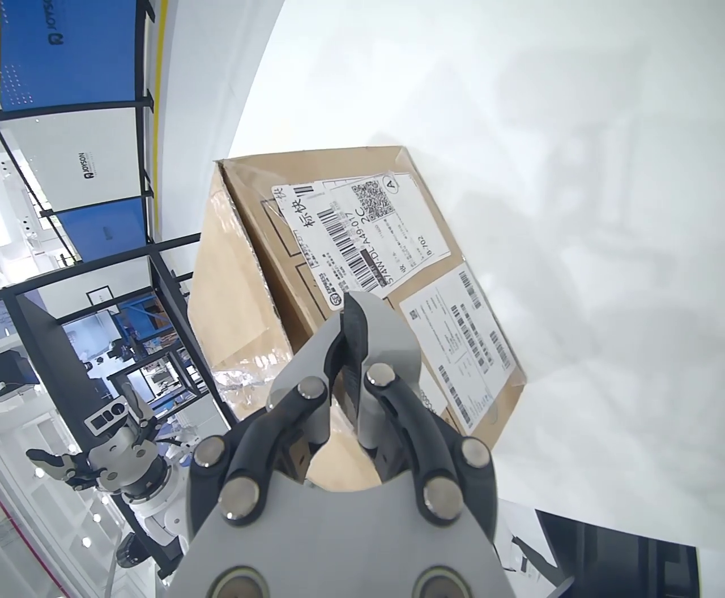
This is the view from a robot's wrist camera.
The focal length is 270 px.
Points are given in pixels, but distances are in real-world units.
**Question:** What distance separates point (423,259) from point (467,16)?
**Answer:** about 16.4 centimetres

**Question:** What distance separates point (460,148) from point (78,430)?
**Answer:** about 89.9 centimetres

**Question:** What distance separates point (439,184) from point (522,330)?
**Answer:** about 14.3 centimetres

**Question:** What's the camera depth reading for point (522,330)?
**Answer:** about 23.2 centimetres

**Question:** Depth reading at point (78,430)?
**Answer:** about 57.9 centimetres

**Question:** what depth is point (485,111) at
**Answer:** about 18.1 centimetres

